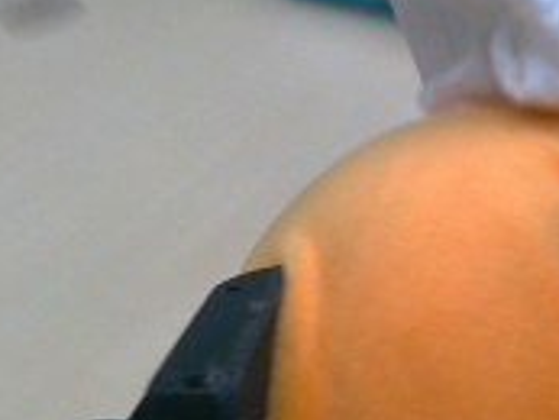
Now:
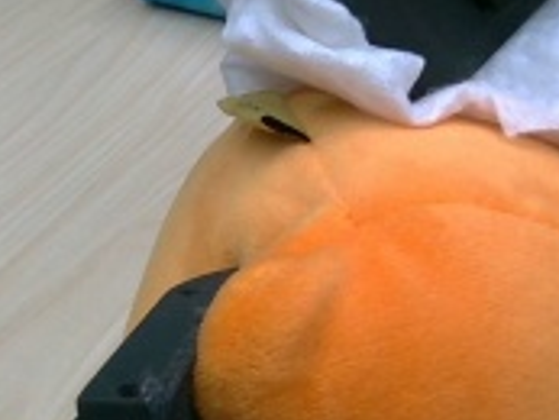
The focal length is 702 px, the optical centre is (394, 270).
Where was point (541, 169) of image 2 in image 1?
moved
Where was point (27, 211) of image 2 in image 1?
[172, 180]
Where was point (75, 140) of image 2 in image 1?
[216, 114]
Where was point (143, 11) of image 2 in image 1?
out of view
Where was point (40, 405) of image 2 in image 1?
hidden
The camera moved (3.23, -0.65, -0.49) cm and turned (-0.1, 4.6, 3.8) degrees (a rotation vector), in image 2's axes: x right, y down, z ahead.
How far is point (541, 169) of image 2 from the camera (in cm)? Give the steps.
Match in image 1: it moved, so can't triangulate
Estimated depth ≈ 10.3 cm
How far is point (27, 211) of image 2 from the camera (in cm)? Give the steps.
Match in image 1: (172, 180)
Lens distortion: small
With the camera's turn undone = (172, 180) rotated by (0.1, -4.6, -3.8) degrees = (102, 193)
Shift in x = 102 - 27 = 75 px
Pixels from centre = 102 - 394 = -292 px
Depth = (focal length · move right - pixels from centre · move ahead) / shift = (702 · 3.23 - (-292) · (-0.49)) / 75 = (2267.46 - 143.08) / 75 = 2124.38 / 75 = 28.3 cm
